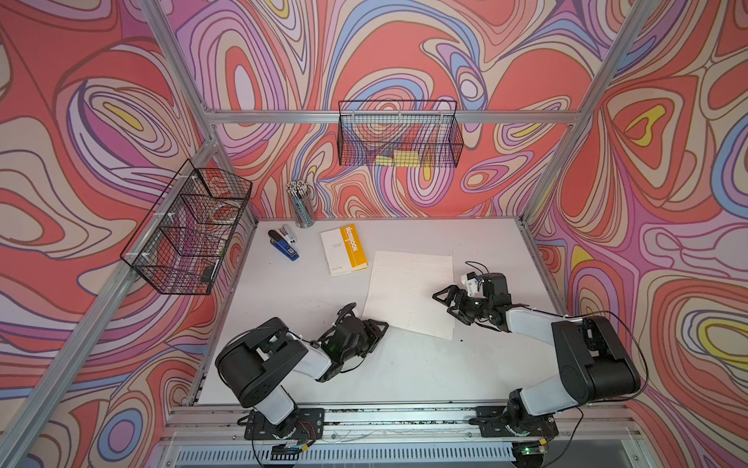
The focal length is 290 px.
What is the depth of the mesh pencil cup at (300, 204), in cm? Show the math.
True size ≈ 20.0 cm
Edge pixels: (296, 179), (305, 228)
Apparent size = √((305 - 296)² + (228 - 179)²) = 50 px
Distance = focal length · true size / apparent size = 290 · 20.0 / 50 = 116.0 cm
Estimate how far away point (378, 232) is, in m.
1.207
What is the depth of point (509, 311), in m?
0.666
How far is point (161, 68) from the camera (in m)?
0.746
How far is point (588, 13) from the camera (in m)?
0.734
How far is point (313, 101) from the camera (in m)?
0.896
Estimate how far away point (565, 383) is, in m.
0.485
